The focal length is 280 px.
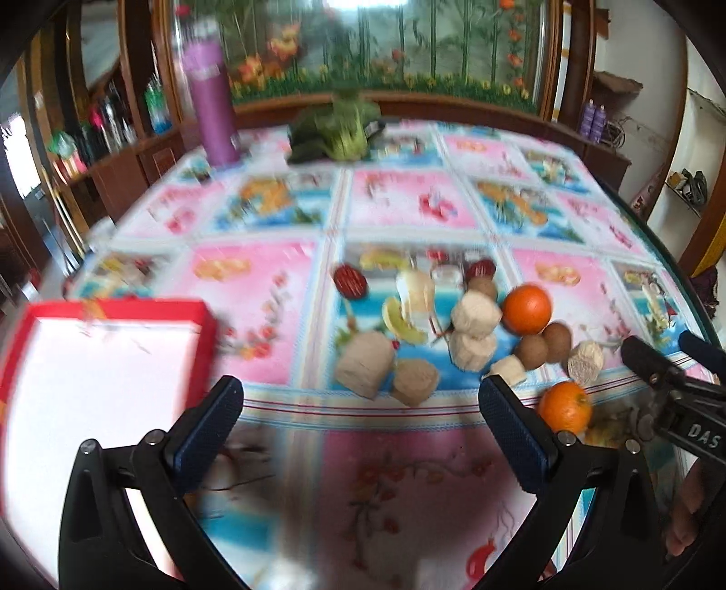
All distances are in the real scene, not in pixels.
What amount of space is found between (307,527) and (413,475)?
2.21 inches

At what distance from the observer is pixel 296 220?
0.25 m

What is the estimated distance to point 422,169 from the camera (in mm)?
326

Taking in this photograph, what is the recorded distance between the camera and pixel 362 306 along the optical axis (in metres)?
0.18

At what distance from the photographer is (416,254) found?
21.3cm

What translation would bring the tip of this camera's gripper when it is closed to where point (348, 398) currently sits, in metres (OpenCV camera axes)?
(-0.006, 0.017, 0.010)

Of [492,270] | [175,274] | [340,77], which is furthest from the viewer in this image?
[340,77]

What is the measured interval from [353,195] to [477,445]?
25.0 centimetres

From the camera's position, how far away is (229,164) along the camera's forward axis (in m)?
0.37

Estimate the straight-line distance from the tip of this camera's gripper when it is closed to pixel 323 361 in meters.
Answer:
0.03

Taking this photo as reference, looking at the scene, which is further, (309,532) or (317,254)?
(317,254)

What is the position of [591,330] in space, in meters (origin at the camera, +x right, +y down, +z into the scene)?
(0.180, 0.024, 0.161)

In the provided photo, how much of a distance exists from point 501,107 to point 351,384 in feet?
4.54

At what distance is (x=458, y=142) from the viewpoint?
39.2cm

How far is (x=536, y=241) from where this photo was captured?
0.23 meters

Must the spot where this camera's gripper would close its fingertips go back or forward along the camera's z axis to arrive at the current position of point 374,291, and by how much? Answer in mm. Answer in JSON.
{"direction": "forward", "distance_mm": 59}

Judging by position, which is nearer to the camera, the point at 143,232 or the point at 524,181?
the point at 143,232

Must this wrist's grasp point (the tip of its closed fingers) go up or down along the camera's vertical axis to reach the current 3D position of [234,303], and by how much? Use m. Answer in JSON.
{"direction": "up", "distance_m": 0.032}

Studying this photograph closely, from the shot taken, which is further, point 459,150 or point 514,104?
point 514,104

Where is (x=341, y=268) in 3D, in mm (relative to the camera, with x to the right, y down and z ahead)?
(-12, -20, 185)

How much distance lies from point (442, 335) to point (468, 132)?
1.433 feet

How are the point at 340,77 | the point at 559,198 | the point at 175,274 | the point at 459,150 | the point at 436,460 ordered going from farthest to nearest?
the point at 340,77 → the point at 459,150 → the point at 559,198 → the point at 175,274 → the point at 436,460

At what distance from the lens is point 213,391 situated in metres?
0.09

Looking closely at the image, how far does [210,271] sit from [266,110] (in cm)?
108.7

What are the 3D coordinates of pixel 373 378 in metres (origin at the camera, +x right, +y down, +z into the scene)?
(0.006, 0.038, 0.129)

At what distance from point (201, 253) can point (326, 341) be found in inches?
5.99

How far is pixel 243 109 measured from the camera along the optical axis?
91.0 centimetres
